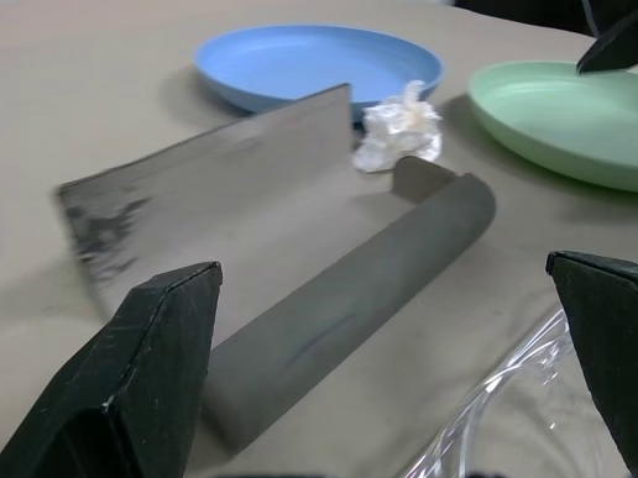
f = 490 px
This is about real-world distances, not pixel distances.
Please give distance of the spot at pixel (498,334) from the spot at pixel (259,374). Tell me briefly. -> Estimated: 102 millimetres.
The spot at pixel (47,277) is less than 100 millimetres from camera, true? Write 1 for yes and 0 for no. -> 0
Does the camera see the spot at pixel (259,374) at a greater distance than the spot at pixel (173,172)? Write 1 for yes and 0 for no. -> 0
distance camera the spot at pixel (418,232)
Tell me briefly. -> 196 millimetres from the camera.
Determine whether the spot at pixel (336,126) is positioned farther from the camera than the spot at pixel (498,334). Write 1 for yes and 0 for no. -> 1
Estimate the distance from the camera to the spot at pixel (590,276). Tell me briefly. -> It's 87 millimetres away.
